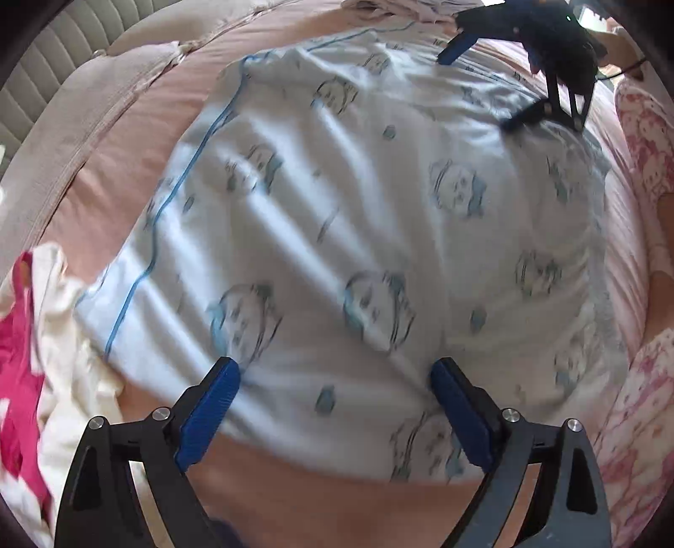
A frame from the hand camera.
How far away does the pale blue garment at (358, 210) sit from the point where this was shot, in centimeters?
10.4

What's the range from the camera to the point at (112, 247), in centimeters?
9.8

need distance the point at (471, 88) to the pale blue garment at (358, 210)
In centimeters, please.
13.3

how far is the point at (137, 186) from the point at (363, 175) in real life
In centimeters, please.
12.6

Is it more than 5 centimetres from the camera to the point at (363, 175)? Write 1 for yes and 0 for no.
1

